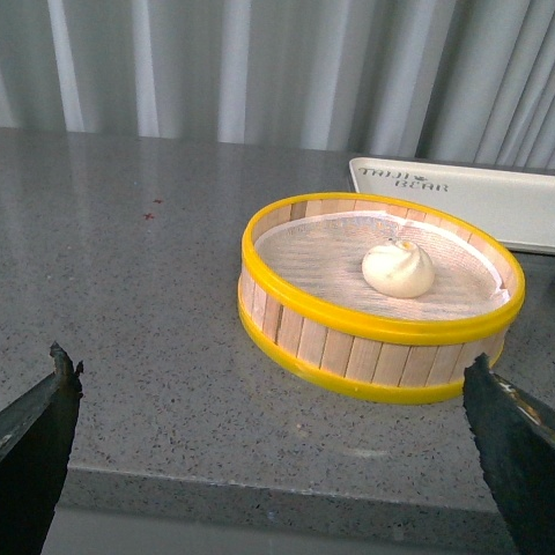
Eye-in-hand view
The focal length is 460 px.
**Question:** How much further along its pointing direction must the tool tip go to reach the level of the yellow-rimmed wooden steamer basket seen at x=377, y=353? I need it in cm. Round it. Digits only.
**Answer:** 16

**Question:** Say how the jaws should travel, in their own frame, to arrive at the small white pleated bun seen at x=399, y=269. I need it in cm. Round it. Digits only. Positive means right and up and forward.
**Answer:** (13, -11, 25)

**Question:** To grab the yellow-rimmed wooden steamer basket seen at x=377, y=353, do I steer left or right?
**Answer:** right

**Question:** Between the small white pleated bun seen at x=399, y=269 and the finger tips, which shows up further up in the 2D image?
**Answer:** The small white pleated bun seen at x=399, y=269

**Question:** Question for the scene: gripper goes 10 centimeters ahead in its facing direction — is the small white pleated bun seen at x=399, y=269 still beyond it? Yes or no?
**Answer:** Yes

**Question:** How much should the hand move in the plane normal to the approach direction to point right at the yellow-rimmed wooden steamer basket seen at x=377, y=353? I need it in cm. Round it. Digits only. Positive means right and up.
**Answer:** (9, -12)

